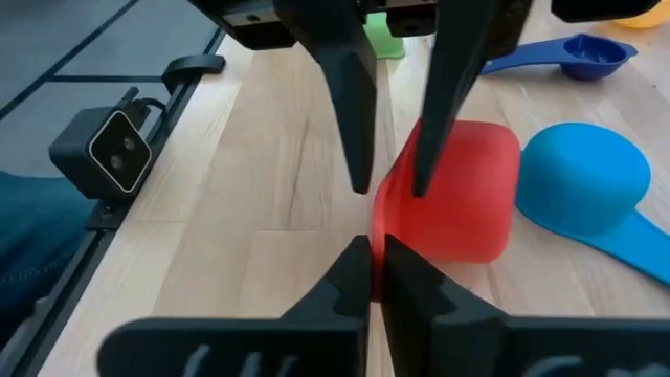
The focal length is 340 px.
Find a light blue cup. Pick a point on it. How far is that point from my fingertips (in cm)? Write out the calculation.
Where the fingertips would meet: at (369, 247), depth ≈ 10.9 cm
Light blue cup: at (584, 174), depth ≈ 18.5 cm
Ahead = object depth - fingertip depth = 18.5 - 10.9 = 7.6 cm
Right of the fingertips ≈ 12.6 cm
Down from the fingertips ≈ -2.7 cm
Straight-line distance = sqrt(ahead^2 + right^2 + down^2) = sqrt(7.6^2 + 12.6^2 + (-2.7)^2) = 15.0 cm
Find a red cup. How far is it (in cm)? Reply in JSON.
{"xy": [452, 224], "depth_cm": 14.2}
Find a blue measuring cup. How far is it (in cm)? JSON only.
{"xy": [589, 56], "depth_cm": 30.9}
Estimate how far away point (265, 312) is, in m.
0.18
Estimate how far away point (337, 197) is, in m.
0.23
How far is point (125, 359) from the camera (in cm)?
3.6
